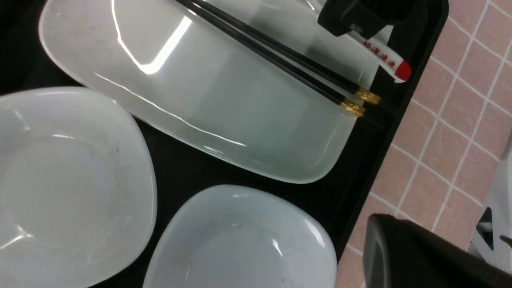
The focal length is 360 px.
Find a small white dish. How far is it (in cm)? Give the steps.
Location: (241, 241)
Endpoints: (161, 236), (328, 236)
Size in the image = 328 - 161 = 167 px
Real size ≈ 11.4 cm
Distance = focal length × real size / size in the image = 360 × 11.4 / 167 = 24.6 cm
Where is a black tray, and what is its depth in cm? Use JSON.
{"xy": [189, 170], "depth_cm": 26.7}
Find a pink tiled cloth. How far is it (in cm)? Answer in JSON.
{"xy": [438, 169], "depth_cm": 32.5}
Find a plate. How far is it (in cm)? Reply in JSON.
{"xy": [134, 47], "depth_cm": 26.5}
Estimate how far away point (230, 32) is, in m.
0.282
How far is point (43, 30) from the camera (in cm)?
23.4
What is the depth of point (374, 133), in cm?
30.8
